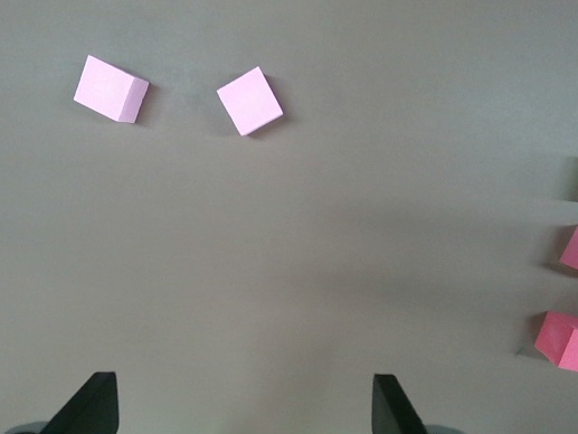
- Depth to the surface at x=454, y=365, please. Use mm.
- 669mm
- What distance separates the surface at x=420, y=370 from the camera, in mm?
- 671mm
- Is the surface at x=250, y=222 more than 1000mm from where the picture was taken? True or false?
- false
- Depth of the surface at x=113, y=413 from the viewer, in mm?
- 147mm
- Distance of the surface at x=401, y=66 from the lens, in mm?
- 592mm
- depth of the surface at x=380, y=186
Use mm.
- 620mm
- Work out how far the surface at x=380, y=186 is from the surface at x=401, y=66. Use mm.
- 161mm
